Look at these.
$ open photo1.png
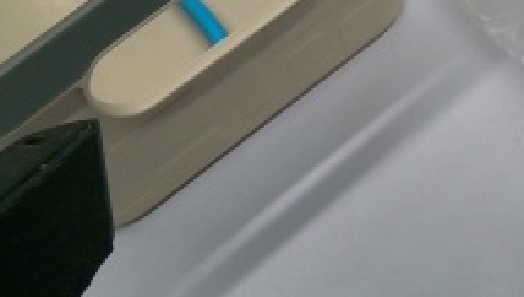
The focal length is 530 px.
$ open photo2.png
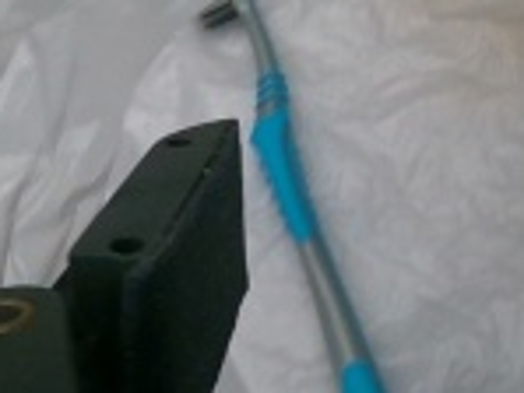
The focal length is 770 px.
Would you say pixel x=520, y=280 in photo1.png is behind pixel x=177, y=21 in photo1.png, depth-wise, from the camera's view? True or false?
false
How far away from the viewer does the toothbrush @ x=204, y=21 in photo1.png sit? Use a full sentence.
The camera depth at the toothbrush @ x=204, y=21 in photo1.png is 23.9 cm.
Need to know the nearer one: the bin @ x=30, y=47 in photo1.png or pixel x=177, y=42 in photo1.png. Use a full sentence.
Of the two, the bin @ x=30, y=47 in photo1.png and pixel x=177, y=42 in photo1.png, the one nearest the camera is the bin @ x=30, y=47 in photo1.png.
